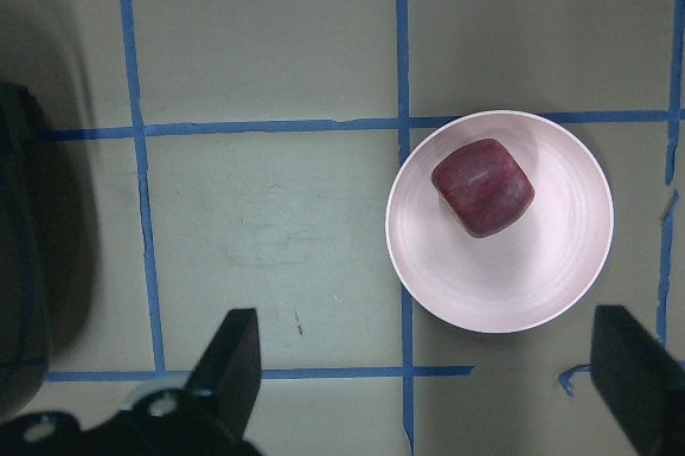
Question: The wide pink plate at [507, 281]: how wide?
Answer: Somewhere near 19.4 cm.

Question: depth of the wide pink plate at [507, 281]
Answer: It's about 50.6 cm away.

